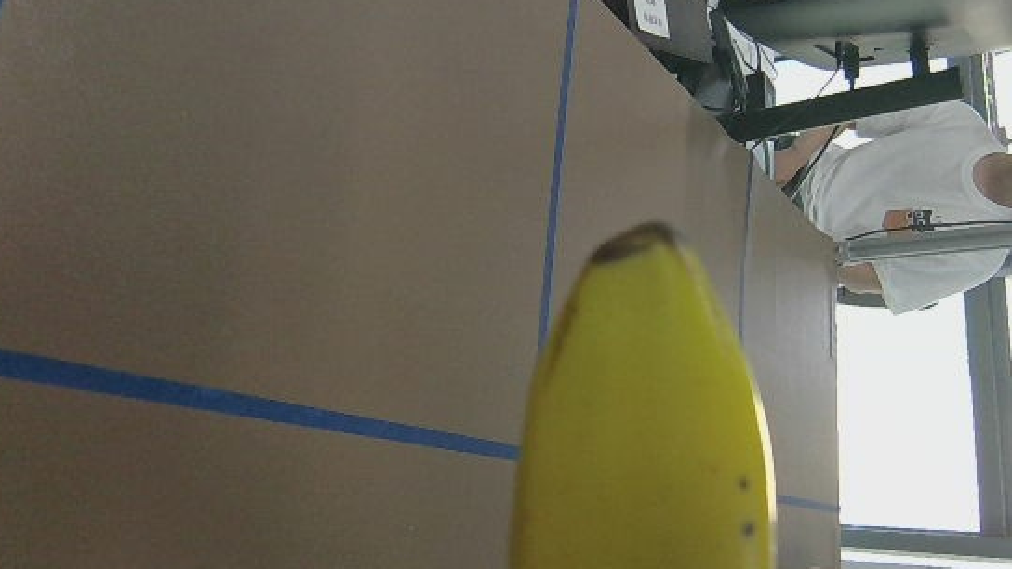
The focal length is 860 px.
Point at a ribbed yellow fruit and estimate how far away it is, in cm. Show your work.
Pixel: (644, 506)
Endpoints: (519, 463), (771, 463)
Size in the image = 771 - 519 = 252 px
True size ~ 3.5 cm
Distance = focal length * true size / size in the image = 860 * 3.5 / 252 = 11.9 cm
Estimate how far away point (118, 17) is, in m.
0.37
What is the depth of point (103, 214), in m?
0.36
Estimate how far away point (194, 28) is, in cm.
40.5
